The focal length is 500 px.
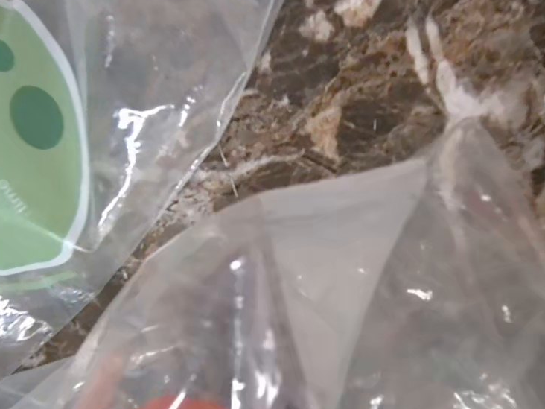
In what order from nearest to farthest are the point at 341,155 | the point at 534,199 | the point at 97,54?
1. the point at 534,199
2. the point at 341,155
3. the point at 97,54

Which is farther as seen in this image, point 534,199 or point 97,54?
point 97,54

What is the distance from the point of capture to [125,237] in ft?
0.618

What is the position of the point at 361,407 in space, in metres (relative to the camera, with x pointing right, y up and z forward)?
(0.027, -0.057, 0.143)

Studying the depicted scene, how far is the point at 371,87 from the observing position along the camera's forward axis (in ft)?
0.477

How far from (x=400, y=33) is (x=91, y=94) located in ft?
0.330

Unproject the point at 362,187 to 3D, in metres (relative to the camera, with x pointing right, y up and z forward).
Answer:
(0.028, 0.004, 0.147)

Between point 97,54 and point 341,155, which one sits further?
point 97,54

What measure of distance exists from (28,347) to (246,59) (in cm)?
15.0

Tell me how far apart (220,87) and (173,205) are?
4.3 cm

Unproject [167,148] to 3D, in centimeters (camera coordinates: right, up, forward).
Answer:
(-3.6, 1.7, 18.6)

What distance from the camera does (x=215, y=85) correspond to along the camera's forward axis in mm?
175

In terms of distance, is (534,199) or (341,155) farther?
(341,155)

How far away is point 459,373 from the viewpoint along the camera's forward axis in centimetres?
13.0

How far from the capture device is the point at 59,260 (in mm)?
187

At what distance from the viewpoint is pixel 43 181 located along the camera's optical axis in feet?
0.565

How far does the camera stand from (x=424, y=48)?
13.7cm

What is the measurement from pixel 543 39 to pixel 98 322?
17.9cm

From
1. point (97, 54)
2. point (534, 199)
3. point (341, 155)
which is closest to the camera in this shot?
point (534, 199)

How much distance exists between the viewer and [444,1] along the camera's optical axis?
0.135 m

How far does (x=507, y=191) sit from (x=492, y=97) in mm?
23

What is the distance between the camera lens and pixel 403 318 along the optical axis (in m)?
0.138
